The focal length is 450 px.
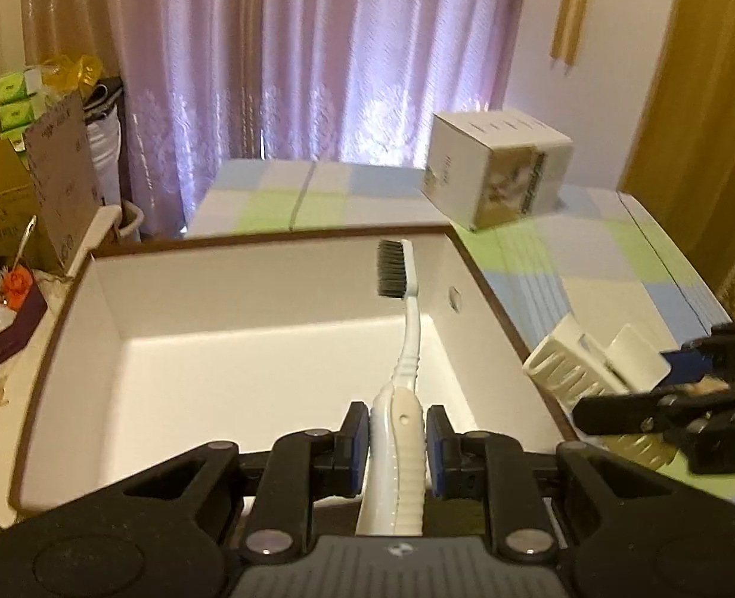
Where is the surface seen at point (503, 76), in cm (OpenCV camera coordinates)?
(46.6, -79.0, 138.1)

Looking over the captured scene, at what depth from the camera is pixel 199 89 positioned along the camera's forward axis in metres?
1.359

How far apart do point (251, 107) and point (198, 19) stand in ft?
1.257

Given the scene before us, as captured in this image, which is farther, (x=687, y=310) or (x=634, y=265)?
(x=634, y=265)

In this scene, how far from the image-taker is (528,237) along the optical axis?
627mm

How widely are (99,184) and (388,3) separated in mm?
1124

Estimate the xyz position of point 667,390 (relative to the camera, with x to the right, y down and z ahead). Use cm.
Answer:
(12.3, 3.7, 15.0)

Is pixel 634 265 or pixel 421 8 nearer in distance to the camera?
pixel 634 265

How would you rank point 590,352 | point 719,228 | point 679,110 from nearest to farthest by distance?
1. point 590,352
2. point 679,110
3. point 719,228

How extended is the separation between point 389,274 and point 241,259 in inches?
9.24

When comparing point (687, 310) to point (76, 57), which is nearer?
point (687, 310)

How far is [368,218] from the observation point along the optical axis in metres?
0.626

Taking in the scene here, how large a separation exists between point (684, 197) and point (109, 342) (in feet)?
3.523

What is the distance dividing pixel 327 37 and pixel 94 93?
0.803 meters

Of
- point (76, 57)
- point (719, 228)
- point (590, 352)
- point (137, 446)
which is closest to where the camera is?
point (590, 352)

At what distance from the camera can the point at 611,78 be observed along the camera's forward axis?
779 millimetres

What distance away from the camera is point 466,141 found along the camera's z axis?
0.566 metres

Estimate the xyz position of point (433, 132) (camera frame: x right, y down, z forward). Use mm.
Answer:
(94, -246, 621)

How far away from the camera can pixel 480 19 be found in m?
1.270

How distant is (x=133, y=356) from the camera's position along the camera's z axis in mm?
404

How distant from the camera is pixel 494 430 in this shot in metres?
0.347

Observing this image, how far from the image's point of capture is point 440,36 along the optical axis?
132.0 centimetres

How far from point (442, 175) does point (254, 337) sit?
0.368m
